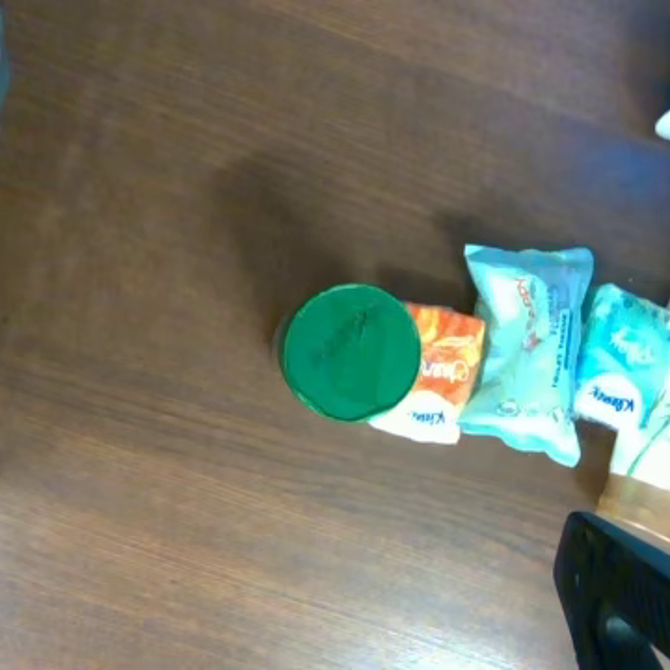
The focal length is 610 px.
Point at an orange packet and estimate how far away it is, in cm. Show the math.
Location: (425, 417)
Edge pixels: (412, 437), (451, 309)
Size in the image = √((451 − 412)² + (437 − 309)²) = 134 px
Real size ≈ 7.6 cm
Depth = focal length × real size / size in the image = 610 × 7.6 / 134 = 34.6 cm
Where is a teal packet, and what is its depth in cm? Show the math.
Location: (533, 281)
Edge pixels: (523, 449), (529, 250)
Size in the image = √((529 − 523)² + (449 − 250)²) = 199 px
Real size ≈ 11.6 cm
Depth = focal length × real size / size in the image = 610 × 11.6 / 199 = 35.6 cm
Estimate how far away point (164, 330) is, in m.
0.368
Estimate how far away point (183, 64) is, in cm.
36.6
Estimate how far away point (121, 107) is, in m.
0.365
